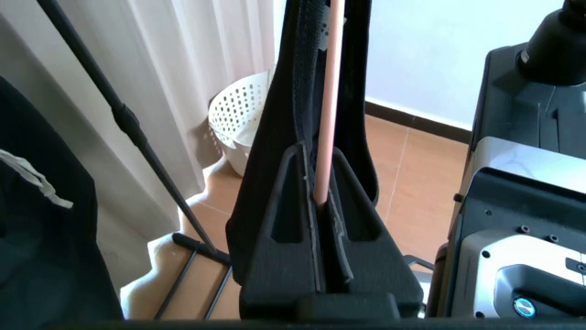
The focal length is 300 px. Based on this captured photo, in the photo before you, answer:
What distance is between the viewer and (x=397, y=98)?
4.903 feet

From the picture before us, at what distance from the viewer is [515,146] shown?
0.358 m

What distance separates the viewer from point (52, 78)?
569 millimetres

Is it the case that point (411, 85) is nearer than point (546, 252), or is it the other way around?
point (546, 252)

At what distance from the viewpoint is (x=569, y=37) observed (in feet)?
1.173

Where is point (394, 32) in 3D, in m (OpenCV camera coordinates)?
(0.438, -0.563, 1.257)

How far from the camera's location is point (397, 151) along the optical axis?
1503mm

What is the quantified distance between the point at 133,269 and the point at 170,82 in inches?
25.08

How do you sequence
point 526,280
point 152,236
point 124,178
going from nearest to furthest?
point 526,280 → point 124,178 → point 152,236

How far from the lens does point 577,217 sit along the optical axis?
31.8 centimetres

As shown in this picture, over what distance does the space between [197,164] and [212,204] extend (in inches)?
8.15

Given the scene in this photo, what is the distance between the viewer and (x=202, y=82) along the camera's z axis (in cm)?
105.6

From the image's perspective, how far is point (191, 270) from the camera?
46.50 inches

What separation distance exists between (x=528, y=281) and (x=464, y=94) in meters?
1.251

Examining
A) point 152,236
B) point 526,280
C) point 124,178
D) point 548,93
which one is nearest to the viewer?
point 526,280

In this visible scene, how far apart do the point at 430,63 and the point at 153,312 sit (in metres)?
1.503

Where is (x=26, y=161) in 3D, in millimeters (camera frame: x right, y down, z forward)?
(-327, -4, 364)

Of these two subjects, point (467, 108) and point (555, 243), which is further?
point (467, 108)

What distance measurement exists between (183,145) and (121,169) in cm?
29.8

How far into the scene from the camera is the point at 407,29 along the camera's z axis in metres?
1.222

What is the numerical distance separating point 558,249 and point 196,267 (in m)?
1.152

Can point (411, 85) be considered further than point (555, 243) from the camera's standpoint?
Yes

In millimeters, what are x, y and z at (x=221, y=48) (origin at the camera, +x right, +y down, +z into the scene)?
(-250, -420, 1066)
